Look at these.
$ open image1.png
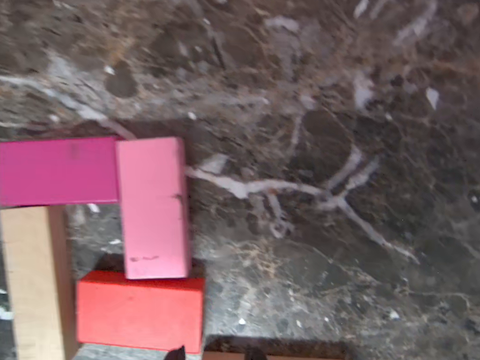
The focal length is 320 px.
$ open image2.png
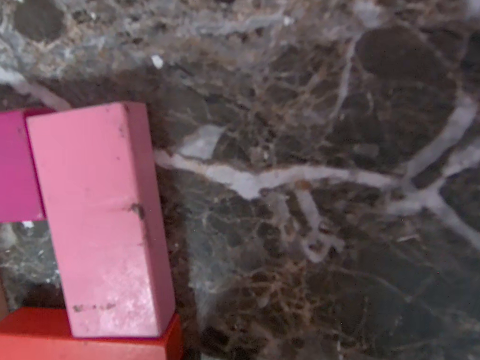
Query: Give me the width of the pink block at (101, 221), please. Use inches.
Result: ~1.2 in
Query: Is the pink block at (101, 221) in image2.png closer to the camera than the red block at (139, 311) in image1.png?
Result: Yes
